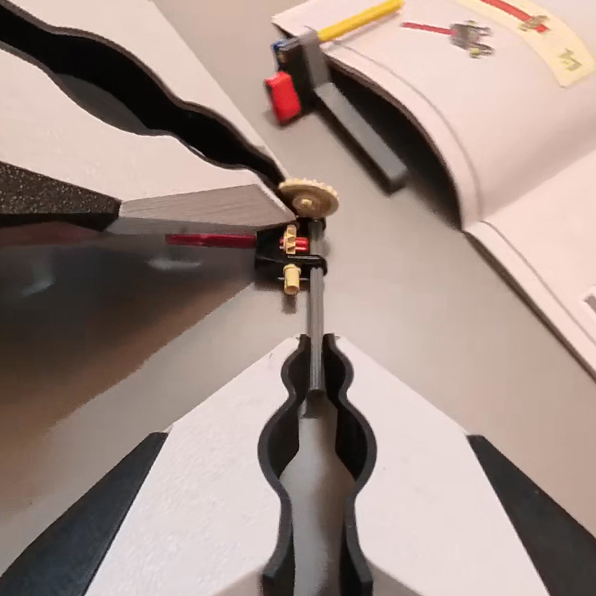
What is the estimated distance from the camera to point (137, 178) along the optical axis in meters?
0.129

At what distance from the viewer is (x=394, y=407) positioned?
99 mm

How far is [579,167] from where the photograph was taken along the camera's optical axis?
0.194m

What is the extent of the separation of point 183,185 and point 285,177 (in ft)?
0.132

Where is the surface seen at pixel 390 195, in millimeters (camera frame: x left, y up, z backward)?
(-35, 35, -192)

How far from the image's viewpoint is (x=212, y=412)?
99 millimetres

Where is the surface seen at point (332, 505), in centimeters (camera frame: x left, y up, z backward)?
(-1.1, -6.3, -13.8)

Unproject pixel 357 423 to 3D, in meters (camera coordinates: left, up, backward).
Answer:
(-0.012, -0.026, -0.096)

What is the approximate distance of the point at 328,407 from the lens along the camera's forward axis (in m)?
0.153

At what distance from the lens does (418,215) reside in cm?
18.8

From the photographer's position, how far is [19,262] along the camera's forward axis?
0.179 metres

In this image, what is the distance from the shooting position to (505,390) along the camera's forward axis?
0.509 feet

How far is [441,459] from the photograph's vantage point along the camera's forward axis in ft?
0.275
